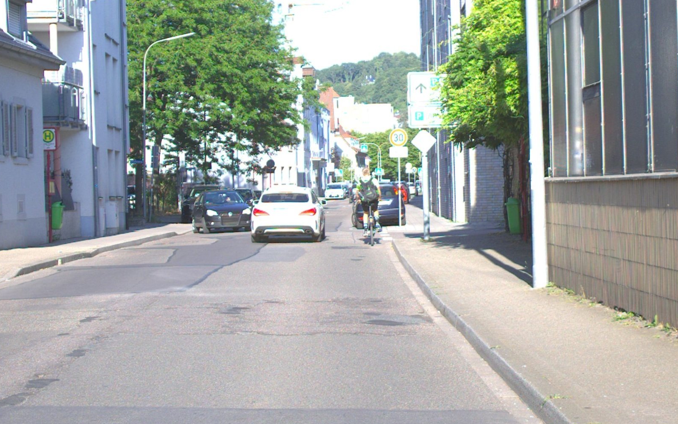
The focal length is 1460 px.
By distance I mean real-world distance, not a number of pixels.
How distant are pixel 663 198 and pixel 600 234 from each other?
268cm

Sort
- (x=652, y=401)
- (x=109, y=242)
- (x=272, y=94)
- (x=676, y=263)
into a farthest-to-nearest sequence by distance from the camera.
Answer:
(x=272, y=94)
(x=109, y=242)
(x=676, y=263)
(x=652, y=401)

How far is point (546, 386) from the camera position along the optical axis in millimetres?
10420

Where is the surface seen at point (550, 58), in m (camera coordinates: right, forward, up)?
(3.20, 22.03, 2.30)

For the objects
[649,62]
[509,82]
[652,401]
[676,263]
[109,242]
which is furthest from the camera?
[109,242]

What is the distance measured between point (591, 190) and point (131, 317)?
18.1 feet

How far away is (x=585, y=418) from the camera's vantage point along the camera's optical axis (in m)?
9.07

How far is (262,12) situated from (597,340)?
6270cm

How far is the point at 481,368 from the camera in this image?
12.5 metres

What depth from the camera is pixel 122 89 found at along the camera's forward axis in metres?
48.5

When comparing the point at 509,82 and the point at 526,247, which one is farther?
the point at 526,247

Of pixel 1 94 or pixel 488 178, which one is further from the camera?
pixel 488 178

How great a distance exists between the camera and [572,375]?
10.9 meters

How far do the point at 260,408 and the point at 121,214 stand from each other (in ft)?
120

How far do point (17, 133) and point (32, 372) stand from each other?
22.3 m

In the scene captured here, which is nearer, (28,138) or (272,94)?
(28,138)

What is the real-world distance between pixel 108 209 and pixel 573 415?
35.6m

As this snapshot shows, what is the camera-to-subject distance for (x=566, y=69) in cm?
1819

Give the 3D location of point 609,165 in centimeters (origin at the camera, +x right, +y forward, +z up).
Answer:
(290, 1563, 50)

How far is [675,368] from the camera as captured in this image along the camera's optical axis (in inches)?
428

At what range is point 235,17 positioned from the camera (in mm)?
73675

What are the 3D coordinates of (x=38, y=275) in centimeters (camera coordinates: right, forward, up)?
(-558, 2701, -117)

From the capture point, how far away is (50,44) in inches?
1496
